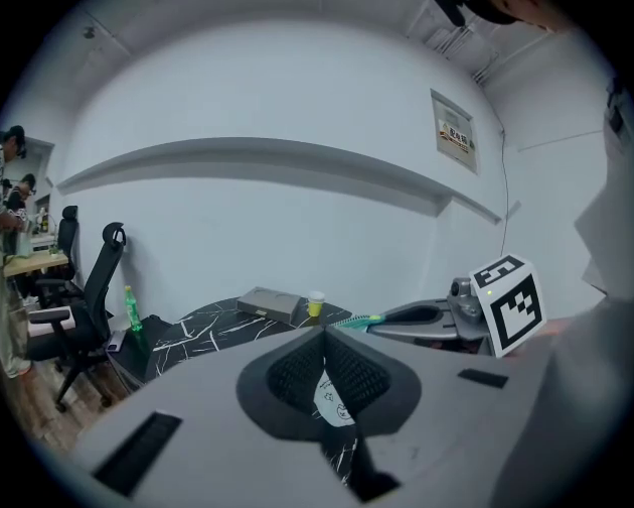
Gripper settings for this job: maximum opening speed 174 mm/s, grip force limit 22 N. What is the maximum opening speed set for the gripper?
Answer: 174 mm/s
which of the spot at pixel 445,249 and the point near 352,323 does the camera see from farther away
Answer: spot at pixel 445,249
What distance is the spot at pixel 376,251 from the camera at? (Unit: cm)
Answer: 82.6
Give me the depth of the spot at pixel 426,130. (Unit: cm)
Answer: 59.4
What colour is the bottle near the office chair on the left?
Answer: Green
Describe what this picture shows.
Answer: A fisheye view over a gripper shows a dark marbled table with a grey box and a small cup, another gripper with black-and-white square markers, and office chairs and people to the left.
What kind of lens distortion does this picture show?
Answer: Wide-angle fisheye distortion
